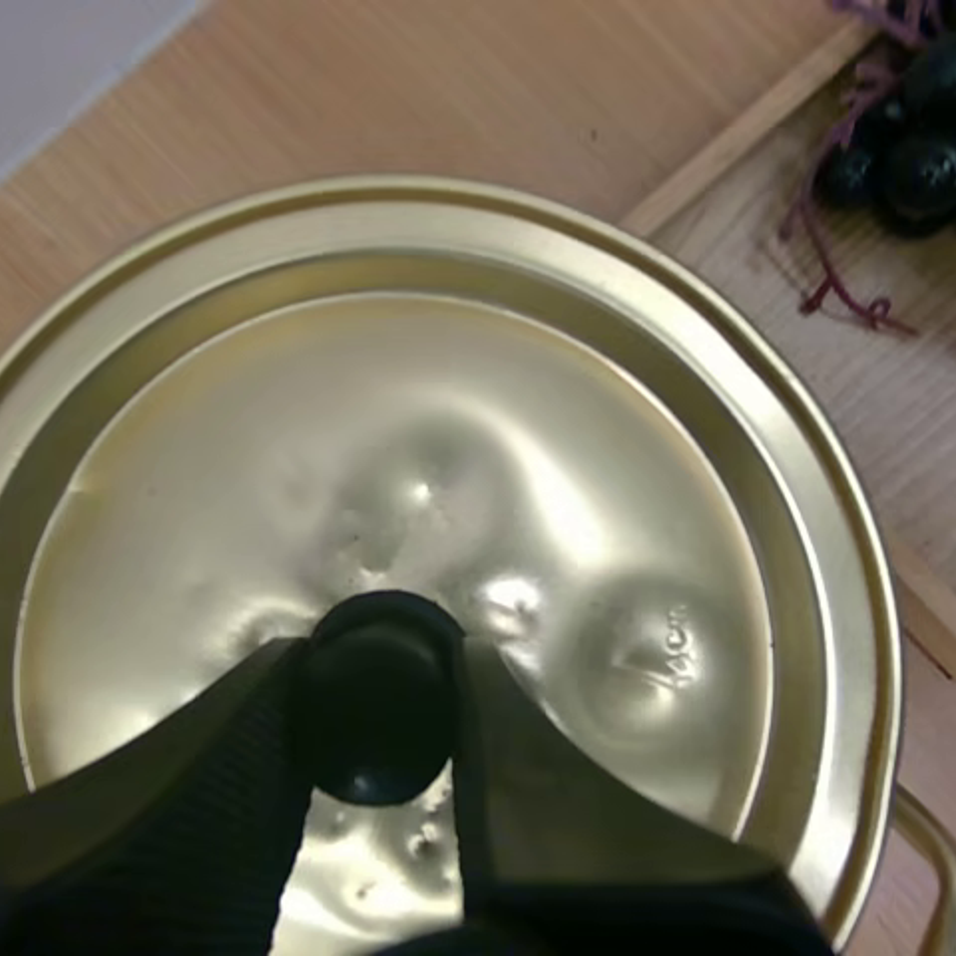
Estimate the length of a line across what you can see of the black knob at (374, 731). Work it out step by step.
Physical size ≈ 3.3 cm
Endpoints: (374, 594), (374, 805)
Size in the image = 805 − 594 = 211 px
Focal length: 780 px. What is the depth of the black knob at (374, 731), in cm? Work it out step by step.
Distance from the camera = focal length × physical size / size in the image = 780 × 3.3 / 211 = 12.2 cm
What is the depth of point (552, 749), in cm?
8.5
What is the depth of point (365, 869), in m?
0.14
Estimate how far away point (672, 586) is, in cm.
14.5
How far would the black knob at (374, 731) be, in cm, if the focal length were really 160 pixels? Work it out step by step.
Distance from the camera = focal length × physical size / size in the image = 160 × 3.3 / 211 = 2.5 cm
